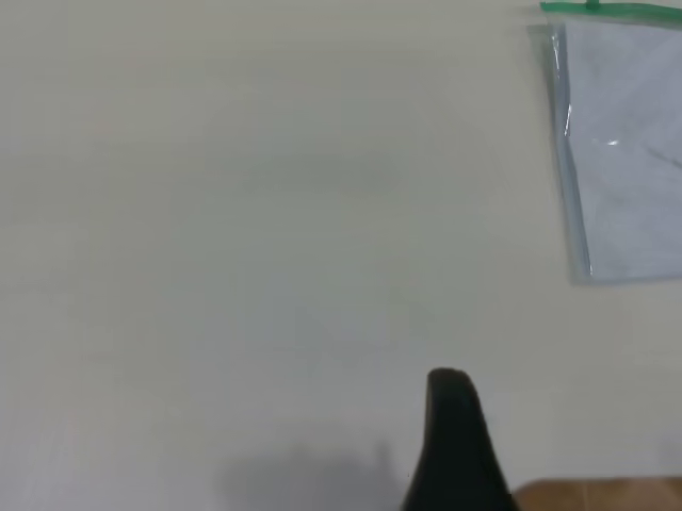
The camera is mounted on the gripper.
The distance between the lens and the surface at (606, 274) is 49.9 cm.
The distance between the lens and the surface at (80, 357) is 48.7 cm.
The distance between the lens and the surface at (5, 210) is 52.2 cm.
